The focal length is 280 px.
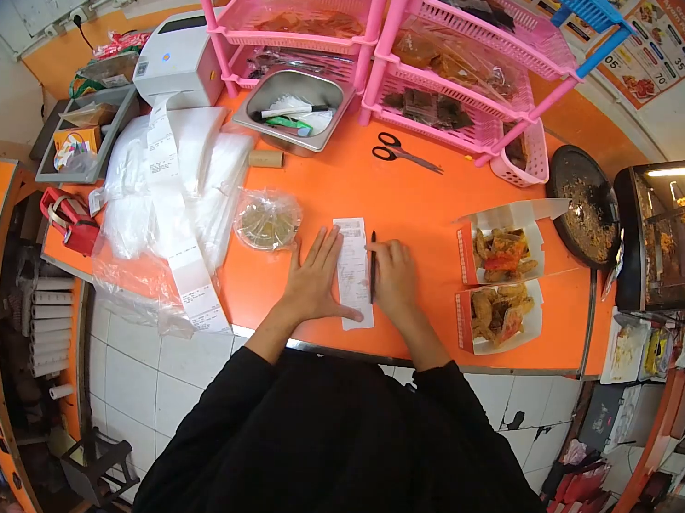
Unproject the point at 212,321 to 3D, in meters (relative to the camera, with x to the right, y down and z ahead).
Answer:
(-0.215, 0.107, 0.424)

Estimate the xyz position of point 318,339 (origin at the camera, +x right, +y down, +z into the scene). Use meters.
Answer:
(-0.042, 0.142, 0.466)

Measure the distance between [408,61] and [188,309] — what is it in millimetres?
557

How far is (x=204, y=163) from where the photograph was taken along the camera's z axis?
1.463 ft

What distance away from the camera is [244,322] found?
0.459m

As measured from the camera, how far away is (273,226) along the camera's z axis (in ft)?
1.205

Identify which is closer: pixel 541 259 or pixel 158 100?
pixel 158 100

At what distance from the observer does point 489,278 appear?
0.510m

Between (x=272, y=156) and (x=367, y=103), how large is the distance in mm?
203

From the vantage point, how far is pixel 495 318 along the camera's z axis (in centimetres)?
44.7

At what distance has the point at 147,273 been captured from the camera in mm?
431

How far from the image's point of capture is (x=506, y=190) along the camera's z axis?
558 millimetres

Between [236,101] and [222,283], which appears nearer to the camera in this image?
[222,283]

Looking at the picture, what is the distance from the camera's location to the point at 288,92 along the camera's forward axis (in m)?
0.493

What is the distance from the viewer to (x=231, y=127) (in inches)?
19.29

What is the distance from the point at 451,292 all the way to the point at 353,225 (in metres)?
0.223

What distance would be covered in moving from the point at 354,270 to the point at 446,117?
0.397 m

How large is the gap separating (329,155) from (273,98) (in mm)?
170

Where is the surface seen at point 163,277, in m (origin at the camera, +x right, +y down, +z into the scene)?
(-0.309, 0.036, 0.417)

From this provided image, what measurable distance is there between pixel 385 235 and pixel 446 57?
1.134 feet
